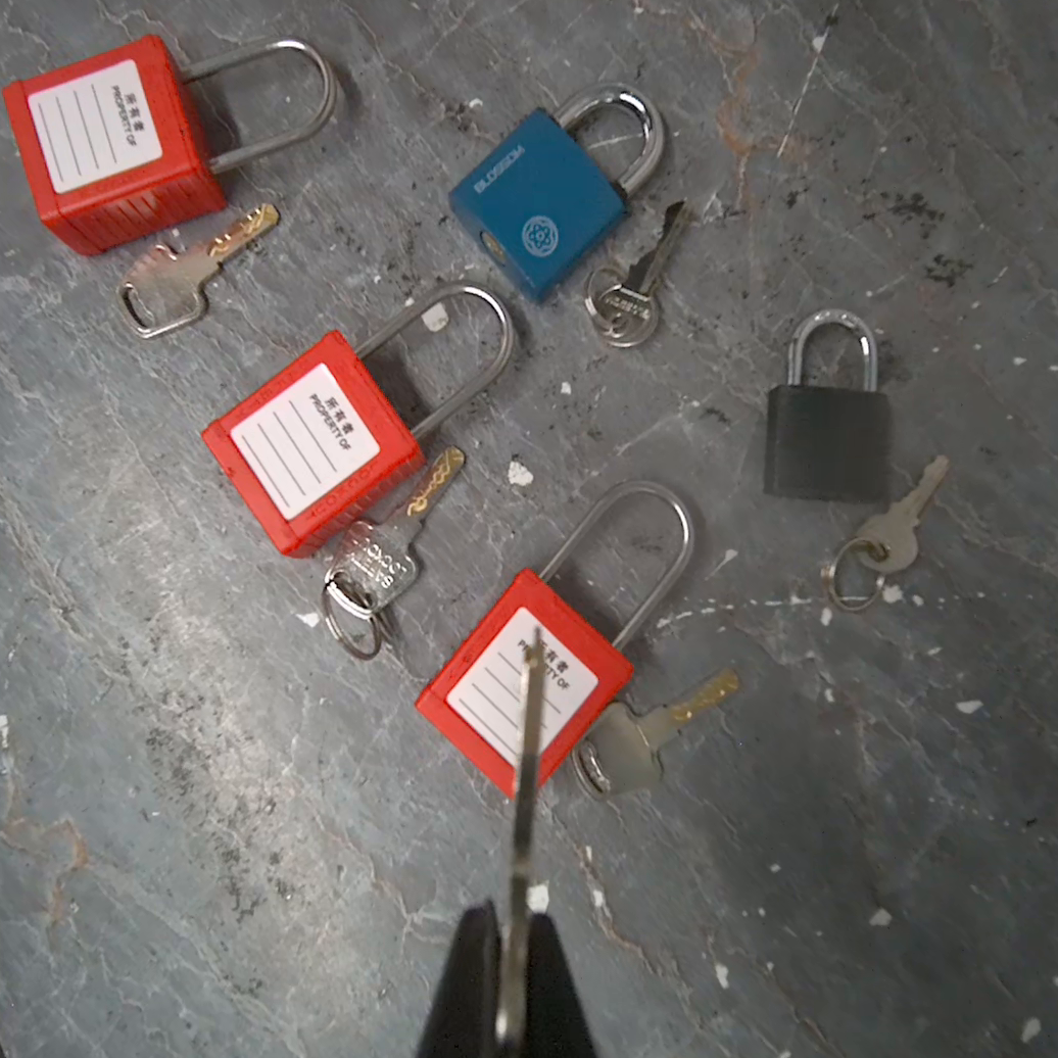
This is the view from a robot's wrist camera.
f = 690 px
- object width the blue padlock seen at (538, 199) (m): 0.037
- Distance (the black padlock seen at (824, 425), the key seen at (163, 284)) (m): 0.193
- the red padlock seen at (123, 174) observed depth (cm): 18.4
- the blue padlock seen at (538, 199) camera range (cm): 19.1
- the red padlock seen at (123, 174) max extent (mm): 88
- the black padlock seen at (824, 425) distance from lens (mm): 193
